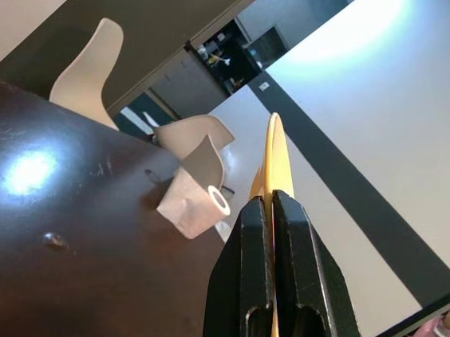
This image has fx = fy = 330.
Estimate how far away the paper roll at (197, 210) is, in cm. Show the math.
True size ≈ 11.5 cm
Edges: (167, 192), (217, 222)
Apparent size = √((217 − 167)² + (222 − 192)²) = 58 px
Distance from the camera = focal length × true size ÷ apparent size = 330 × 11.5 ÷ 58 = 65.4 cm
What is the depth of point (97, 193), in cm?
47.1
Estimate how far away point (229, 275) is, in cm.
7.5
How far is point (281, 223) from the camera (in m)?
0.089
